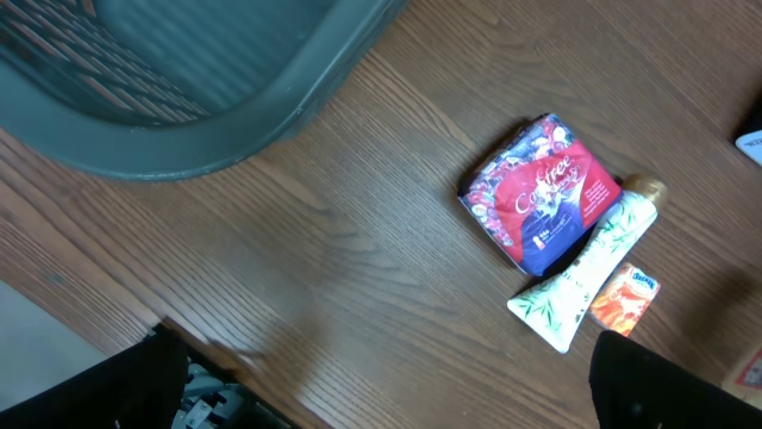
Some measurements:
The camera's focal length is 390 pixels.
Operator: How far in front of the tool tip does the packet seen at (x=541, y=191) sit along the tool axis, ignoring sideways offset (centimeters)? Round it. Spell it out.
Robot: twenty-eight centimetres
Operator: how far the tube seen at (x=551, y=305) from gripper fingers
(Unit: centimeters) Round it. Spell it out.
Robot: thirty-six centimetres
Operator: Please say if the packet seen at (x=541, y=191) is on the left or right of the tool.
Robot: right
